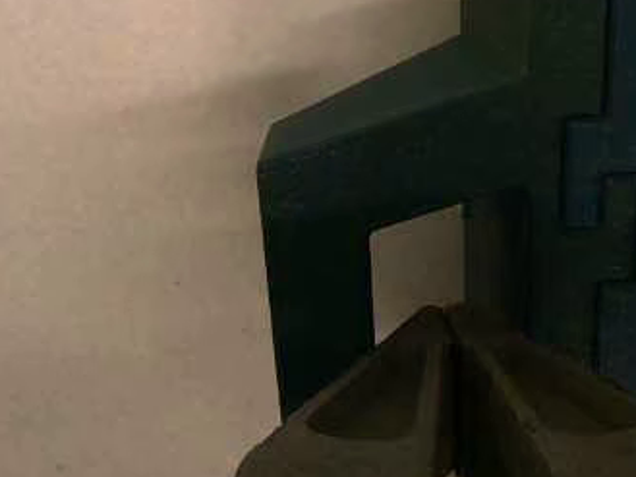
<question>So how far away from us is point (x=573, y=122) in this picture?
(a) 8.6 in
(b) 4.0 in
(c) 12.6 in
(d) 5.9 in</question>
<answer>(b)</answer>
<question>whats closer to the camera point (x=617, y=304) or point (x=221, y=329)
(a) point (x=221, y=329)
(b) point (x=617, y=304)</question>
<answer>(b)</answer>
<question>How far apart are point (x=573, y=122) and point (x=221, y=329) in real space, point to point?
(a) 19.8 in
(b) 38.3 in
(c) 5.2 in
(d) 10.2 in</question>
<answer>(c)</answer>
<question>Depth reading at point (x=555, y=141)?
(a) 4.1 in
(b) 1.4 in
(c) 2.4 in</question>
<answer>(a)</answer>
